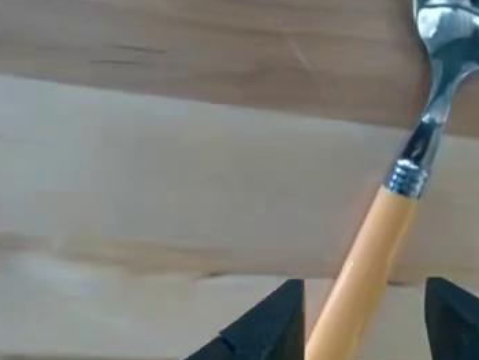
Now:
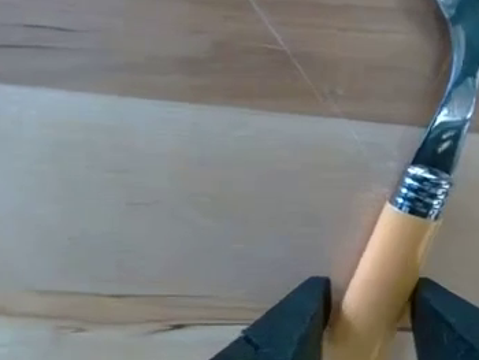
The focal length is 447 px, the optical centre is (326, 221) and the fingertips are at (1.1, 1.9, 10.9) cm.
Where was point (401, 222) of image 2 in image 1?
[392, 200]
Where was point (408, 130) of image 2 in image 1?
[398, 132]
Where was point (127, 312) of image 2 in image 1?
[180, 262]
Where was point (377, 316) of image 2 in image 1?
[371, 275]
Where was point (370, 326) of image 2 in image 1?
[365, 283]
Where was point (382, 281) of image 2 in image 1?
[377, 245]
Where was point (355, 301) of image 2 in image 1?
[354, 261]
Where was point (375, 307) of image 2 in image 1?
[370, 267]
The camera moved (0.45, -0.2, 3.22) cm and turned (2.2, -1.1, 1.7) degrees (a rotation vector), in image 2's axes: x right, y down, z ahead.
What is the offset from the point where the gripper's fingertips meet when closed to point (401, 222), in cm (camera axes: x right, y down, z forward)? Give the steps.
In image 1: (392, 200)
Lens distortion: small
With the camera's turn undone = (392, 200) rotated by (-2.2, 1.1, -1.7) degrees = (400, 215)
Disparity in y = 215 - 222 = -7 px, too small to triangulate
Depth: about 9.3 cm
Right of the camera = (x - centre x) * depth / focal length = (401 - 326) * 9.3 / 447 = 1.6 cm
Down from the camera = (y - centre y) * depth / focal length = (222 - 221) * 9.3 / 447 = 0.0 cm
Offset = (right, down, depth) - fingertips = (1.6, 0.0, 9.3) - (1.1, 1.9, 10.9) = (0.5, -1.9, -1.6) cm
If I closed now, would that point be between the fingertips? no
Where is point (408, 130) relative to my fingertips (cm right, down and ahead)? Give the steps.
In image 1: (398, 132)
Lens distortion: small
With the camera's turn undone = (398, 132) rotated by (-2.2, 1.1, -1.7) degrees = (404, 147)
Disparity in y = 147 - 130 = 17 px
Pixels from centre = 147 - 221 = -74 px
Depth = (focal length * move down - pixels from centre * move ahead) / disparity = (447 * (-0.2) - (-74) * 3.22) / 17 = (-89.4 - (-238.28)) / 17 = 148.88 / 17 = 8.8 cm
Right of the camera = (x - centre x) * depth / focal length = (408 - 326) * 8.8 / 447 = 1.6 cm
Down from the camera = (y - centre y) * depth / focal length = (130 - 221) * 8.8 / 447 = -1.8 cm
Offset = (right, down, depth) - fingertips = (1.6, -1.8, 8.8) - (1.1, 1.9, 10.9) = (0.5, -3.7, -2.1) cm
If I closed now, would that point be between the fingertips? no
